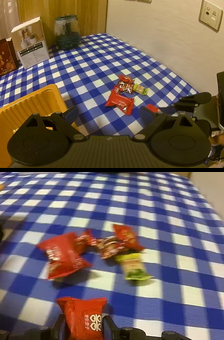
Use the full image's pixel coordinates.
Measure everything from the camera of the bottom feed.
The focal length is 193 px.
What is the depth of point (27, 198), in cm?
36.6
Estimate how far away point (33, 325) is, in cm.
17.3
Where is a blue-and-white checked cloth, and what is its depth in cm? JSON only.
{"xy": [174, 204], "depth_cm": 35.9}
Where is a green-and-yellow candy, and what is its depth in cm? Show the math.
Position in the image: (132, 265)
Endpoints: (122, 272), (143, 263)
Span in pixels = sqrt((143 - 122)^2 + (272 - 263)^2) = 23 px
Actual span: about 2.6 cm
Depth = focal length * actual span / span in pixels = 193 * 2.6 / 23 = 21.8 cm
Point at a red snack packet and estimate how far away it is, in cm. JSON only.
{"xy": [85, 327], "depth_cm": 12.8}
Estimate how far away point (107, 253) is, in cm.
22.7
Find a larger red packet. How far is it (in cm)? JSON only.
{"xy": [63, 255], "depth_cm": 20.5}
